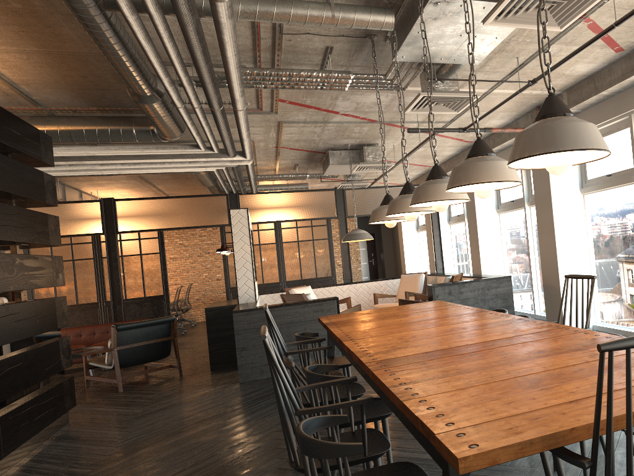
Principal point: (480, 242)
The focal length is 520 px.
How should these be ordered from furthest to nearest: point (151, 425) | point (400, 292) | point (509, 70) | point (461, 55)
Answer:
point (400, 292), point (509, 70), point (151, 425), point (461, 55)

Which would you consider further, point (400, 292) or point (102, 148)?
point (400, 292)

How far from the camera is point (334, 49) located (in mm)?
4451

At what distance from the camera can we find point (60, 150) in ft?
18.1

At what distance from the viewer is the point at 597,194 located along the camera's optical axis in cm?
678

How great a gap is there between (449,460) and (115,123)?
18.9ft

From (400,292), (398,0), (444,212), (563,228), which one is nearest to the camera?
(398,0)

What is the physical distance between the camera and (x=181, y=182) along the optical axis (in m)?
10.1

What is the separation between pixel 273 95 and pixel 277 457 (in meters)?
3.72

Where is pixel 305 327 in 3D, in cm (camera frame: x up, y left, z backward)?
(-101, 209, -615)

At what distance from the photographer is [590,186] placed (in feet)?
22.4

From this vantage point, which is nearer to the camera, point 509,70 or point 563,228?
point 509,70

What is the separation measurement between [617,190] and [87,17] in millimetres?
5290

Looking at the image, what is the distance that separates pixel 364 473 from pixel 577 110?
549cm

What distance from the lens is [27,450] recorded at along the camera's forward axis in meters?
4.07

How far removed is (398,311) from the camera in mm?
4468

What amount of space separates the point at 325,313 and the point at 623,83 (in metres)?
4.33

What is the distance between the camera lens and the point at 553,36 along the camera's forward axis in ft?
15.2

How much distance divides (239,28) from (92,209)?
7.05 metres

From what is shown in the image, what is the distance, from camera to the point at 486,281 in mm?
7070

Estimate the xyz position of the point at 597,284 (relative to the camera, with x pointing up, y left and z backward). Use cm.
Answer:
(-56, -158, -698)

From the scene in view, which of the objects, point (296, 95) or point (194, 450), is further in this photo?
point (296, 95)

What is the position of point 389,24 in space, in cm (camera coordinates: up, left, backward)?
(149, 63, -351)
